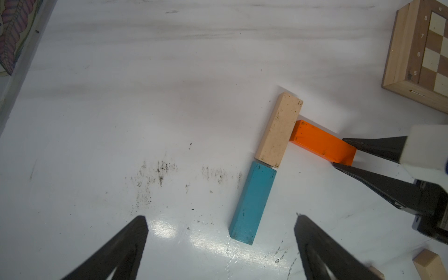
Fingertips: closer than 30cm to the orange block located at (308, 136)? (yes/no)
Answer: Yes
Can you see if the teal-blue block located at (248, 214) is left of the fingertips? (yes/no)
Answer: No
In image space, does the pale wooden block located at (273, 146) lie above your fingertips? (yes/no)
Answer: Yes
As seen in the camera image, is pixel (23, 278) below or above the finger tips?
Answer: Below
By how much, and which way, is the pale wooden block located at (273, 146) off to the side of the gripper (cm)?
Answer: 6cm to the right
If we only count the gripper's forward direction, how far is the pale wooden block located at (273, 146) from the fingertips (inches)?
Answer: 4in
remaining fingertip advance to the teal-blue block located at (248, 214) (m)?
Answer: 0.07m
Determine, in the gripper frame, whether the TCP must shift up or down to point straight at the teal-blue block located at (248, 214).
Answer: Down
